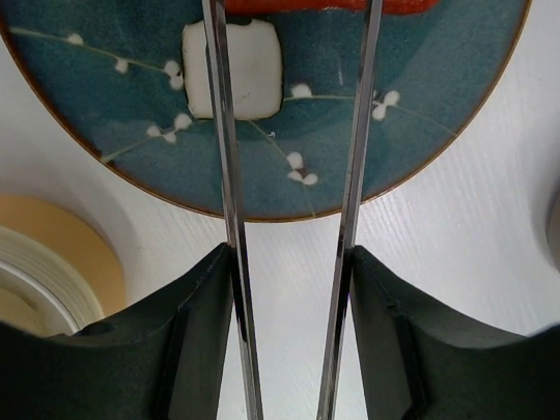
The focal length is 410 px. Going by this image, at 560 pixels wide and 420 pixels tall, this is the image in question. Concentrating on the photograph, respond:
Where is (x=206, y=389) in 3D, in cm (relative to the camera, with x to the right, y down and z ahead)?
(-1.8, 4.4, 10.2)

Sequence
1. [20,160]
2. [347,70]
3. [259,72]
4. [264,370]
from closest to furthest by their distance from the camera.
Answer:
1. [259,72]
2. [347,70]
3. [20,160]
4. [264,370]

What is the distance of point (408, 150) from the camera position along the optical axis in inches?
7.33

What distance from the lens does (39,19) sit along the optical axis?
16.3 cm

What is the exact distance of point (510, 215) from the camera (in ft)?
0.751

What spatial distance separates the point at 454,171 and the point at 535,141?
4.6cm

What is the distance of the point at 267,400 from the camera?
28.4 cm

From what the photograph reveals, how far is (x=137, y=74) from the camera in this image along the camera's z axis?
18.1 cm

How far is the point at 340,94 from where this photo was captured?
0.189 m

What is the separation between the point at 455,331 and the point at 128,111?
0.163 metres

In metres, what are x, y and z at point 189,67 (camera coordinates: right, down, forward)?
(-0.036, -0.057, 0.163)

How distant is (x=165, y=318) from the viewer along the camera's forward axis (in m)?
0.082

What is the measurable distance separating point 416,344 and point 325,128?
0.140 metres

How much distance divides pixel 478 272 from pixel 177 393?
219 mm

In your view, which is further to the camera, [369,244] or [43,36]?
[369,244]

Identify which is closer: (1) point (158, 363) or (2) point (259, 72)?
(1) point (158, 363)

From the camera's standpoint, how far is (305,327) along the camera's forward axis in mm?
258
